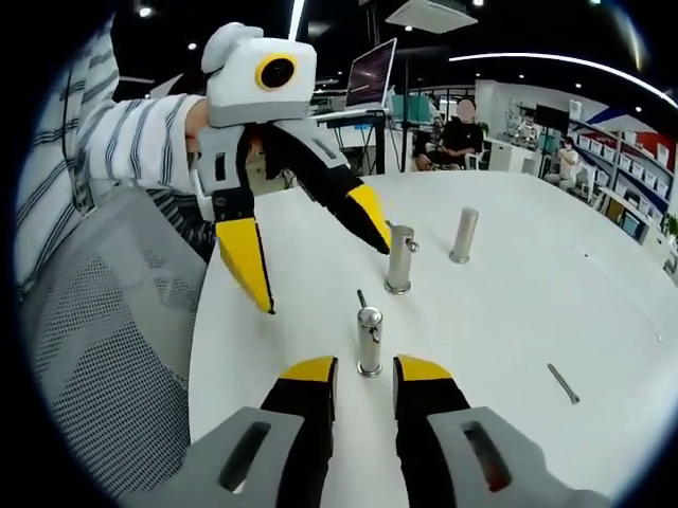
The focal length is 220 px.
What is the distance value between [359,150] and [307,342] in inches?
88.83

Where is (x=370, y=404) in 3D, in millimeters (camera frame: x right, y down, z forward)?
(11, 99, 128)

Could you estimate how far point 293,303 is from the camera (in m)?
0.210

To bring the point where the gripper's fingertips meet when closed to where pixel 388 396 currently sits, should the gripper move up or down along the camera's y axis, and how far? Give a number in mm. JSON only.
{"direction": "down", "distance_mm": 33}

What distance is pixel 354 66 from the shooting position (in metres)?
0.644

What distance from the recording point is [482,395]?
4.78 inches

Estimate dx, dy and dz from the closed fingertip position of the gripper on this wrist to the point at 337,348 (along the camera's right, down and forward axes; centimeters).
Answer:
(-1.7, 1.0, 4.3)

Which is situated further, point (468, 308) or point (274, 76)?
point (468, 308)

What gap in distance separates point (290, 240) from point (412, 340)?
0.213 meters

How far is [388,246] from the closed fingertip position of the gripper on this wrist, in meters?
0.075

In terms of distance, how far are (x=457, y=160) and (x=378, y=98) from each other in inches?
74.08

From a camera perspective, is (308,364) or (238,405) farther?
(238,405)

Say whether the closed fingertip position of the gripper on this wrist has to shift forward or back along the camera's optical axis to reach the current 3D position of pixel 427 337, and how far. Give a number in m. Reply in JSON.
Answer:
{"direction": "forward", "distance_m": 0.046}

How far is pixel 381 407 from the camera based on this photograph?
0.126 metres

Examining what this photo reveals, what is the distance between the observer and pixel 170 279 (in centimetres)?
20.6

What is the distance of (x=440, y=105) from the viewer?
171.25 inches

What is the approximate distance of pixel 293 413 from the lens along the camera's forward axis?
6.4cm

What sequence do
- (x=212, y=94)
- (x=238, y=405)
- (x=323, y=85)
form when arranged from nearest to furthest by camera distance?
(x=212, y=94) < (x=238, y=405) < (x=323, y=85)

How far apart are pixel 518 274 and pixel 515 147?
3516mm

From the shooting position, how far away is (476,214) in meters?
0.214

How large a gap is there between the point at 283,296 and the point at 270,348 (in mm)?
62

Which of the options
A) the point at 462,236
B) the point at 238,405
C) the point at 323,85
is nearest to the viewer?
the point at 238,405

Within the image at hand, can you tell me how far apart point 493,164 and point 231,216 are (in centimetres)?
380.4

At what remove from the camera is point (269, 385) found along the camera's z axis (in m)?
0.140

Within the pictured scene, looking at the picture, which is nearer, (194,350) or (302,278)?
(194,350)

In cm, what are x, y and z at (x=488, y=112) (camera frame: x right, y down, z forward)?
(338.4, -365.6, 393.4)

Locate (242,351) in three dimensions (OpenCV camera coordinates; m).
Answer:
(-0.095, 0.080, 0.163)
